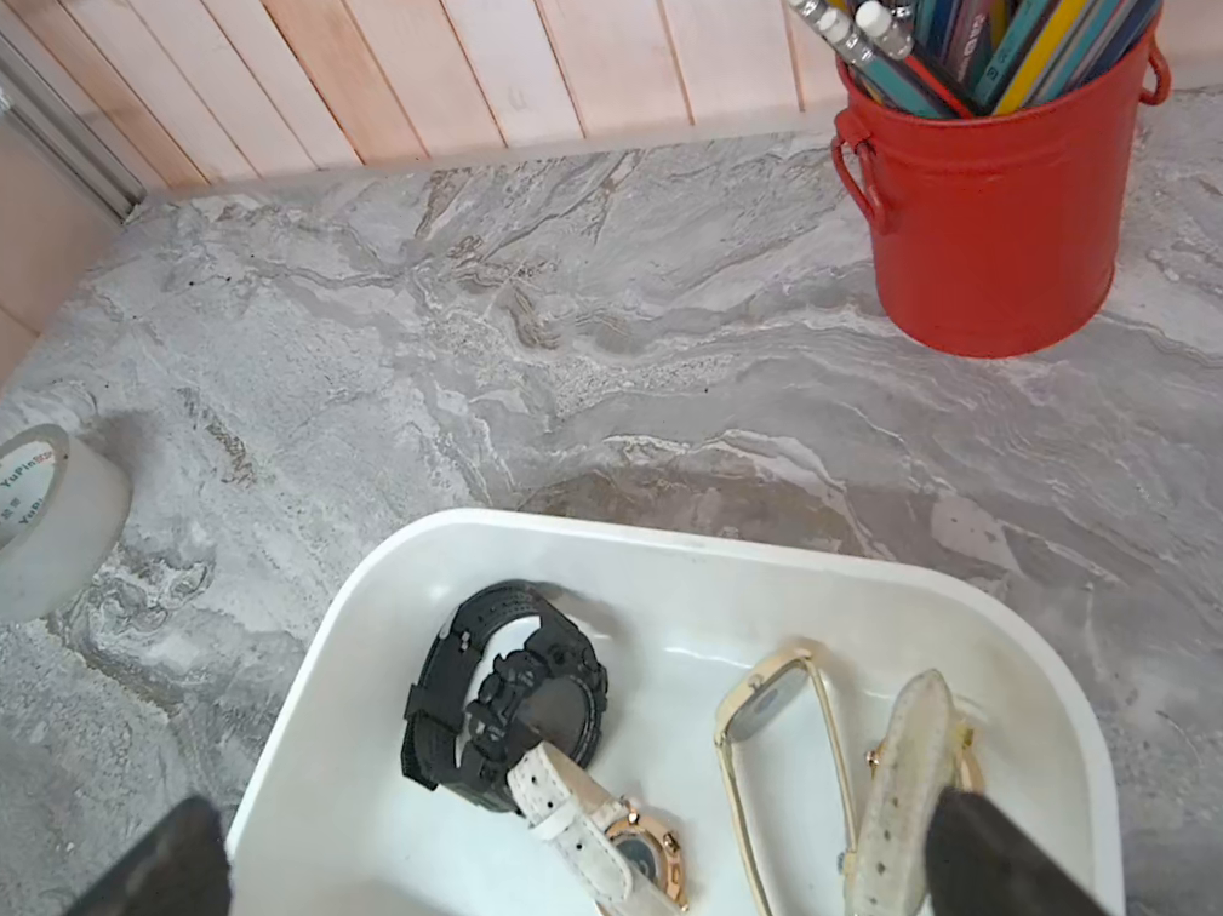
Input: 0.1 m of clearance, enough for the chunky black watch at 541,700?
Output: Yep
